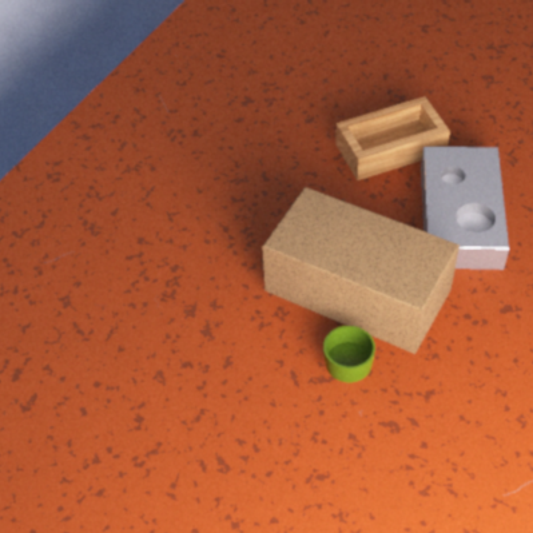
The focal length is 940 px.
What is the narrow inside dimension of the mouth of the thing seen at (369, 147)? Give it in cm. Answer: 3
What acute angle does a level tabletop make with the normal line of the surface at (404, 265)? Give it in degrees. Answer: 90
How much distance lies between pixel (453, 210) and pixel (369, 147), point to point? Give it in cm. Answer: 10
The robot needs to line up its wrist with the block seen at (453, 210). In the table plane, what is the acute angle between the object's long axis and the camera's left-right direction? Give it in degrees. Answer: 86
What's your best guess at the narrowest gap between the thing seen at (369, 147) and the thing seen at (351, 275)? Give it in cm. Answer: 7
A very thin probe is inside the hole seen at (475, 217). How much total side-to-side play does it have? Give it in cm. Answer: 3
